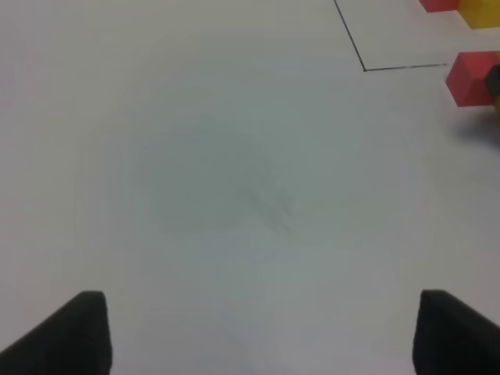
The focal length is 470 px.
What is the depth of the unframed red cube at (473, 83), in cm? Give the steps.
True size ≈ 5.4 cm
Opposite edges: (473, 52), (473, 105)
Size in the image = 105 − 52 = 53 px
Distance from the camera = focal length × true size ÷ size in the image = 470 × 5.4 ÷ 53 = 47.9 cm
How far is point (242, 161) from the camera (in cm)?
44.5
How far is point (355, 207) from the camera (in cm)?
42.7
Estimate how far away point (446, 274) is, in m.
0.395
